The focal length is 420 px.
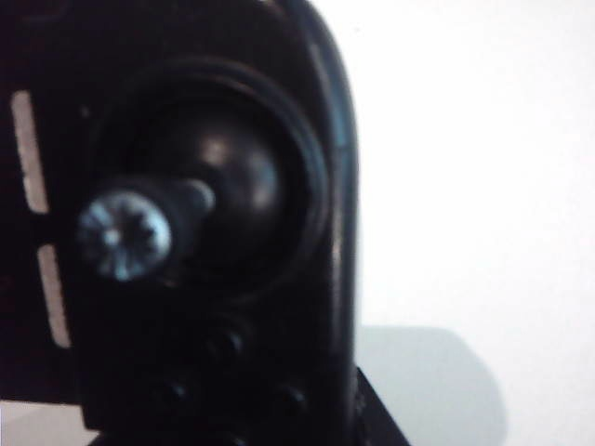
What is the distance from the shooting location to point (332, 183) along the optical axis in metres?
0.057

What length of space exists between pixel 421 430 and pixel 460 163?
0.231ft

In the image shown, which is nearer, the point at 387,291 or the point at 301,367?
the point at 301,367

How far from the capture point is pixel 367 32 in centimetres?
8.3

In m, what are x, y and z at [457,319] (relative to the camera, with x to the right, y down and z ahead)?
(0.037, 0.023, 0.100)

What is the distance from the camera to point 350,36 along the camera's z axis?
8.4 cm

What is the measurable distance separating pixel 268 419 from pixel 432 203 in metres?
0.055

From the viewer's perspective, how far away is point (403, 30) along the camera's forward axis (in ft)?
0.271

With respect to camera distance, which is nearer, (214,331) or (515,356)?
(214,331)

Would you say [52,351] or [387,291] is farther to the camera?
[387,291]

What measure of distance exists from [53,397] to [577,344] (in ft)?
0.368

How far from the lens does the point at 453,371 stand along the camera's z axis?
105 mm

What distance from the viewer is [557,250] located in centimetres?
9.2

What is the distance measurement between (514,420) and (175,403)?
0.087 metres

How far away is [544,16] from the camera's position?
0.079 meters

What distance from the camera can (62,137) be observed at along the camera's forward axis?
61mm

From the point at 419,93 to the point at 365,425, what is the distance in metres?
0.063

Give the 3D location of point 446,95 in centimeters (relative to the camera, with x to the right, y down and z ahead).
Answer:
(2.9, -2.5, 8.5)

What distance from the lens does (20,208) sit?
7.0 centimetres

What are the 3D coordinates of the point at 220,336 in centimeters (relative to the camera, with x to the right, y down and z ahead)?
(-1.2, 1.7, 6.2)

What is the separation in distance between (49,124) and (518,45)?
82 mm
